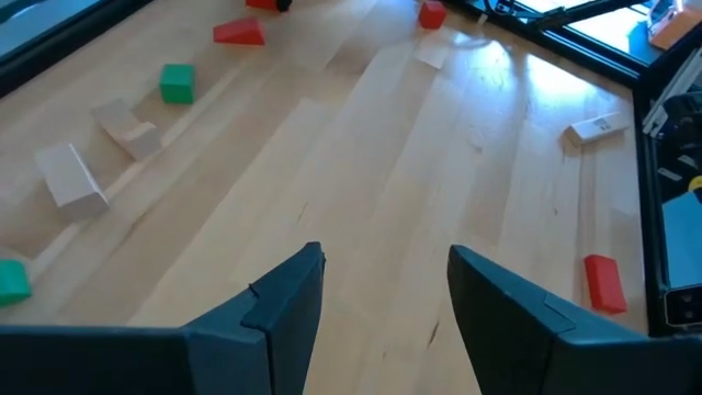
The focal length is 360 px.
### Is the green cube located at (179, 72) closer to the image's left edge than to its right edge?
yes

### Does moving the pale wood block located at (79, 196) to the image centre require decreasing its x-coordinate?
no

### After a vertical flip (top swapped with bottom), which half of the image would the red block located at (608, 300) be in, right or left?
right

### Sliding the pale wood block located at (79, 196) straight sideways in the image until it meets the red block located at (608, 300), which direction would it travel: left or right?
right

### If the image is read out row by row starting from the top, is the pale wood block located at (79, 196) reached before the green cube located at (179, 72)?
no

